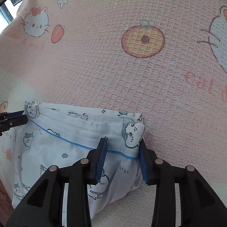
How much distance separates the camera from point (136, 159)?
Answer: The z-distance from the camera to point (136, 159) is 0.107 m.
what is distance of point (148, 160) to the camera
Answer: The estimated depth of point (148, 160) from the camera is 0.078 m.
Could you tell me how far apart point (169, 171) and point (175, 173) really are?
Answer: Point (169, 171) and point (175, 173) are 0.009 m apart.
When you look at this photo, can you tell me which of the two, point (120, 160) or point (162, 156), is positioned farther away from the camera that took it?
Answer: From the camera's viewpoint, the farther of point (120, 160) and point (162, 156) is point (162, 156).
Please give distance of point (108, 177) from point (148, 160).
Answer: The vector from point (108, 177) to point (148, 160) has a length of 0.056 m.
What's the camera depth reading for point (169, 171)?
Answer: From where the picture was taken, point (169, 171) is about 0.058 m away.
Less than 0.068 m from the camera: is that where point (108, 177) is?
Answer: no
